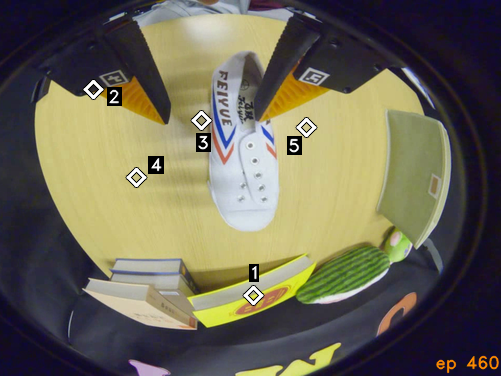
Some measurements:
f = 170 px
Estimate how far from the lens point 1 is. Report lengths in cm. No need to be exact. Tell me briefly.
About 25 centimetres.

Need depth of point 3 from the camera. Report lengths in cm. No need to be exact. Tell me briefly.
About 19 centimetres.

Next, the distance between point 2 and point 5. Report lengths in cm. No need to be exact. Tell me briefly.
Approximately 24 centimetres.

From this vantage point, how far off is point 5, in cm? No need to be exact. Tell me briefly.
About 21 centimetres.

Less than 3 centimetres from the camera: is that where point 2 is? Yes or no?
no

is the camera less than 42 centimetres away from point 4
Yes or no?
yes

